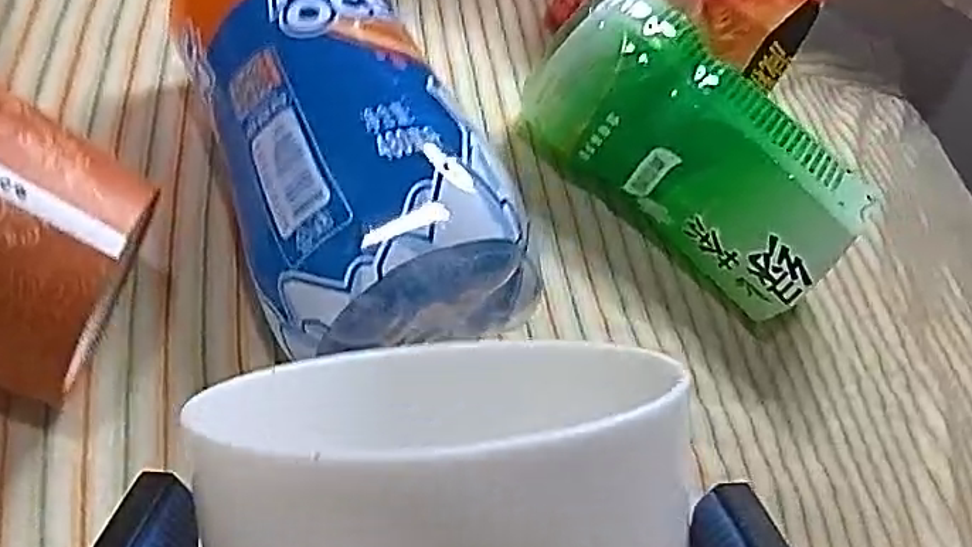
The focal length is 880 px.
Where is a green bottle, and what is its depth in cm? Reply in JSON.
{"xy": [634, 111], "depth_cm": 27.2}
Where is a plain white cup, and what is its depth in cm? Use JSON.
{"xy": [445, 539], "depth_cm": 9.1}
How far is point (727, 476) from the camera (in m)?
0.246
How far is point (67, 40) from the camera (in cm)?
25.8
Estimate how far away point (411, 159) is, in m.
0.184
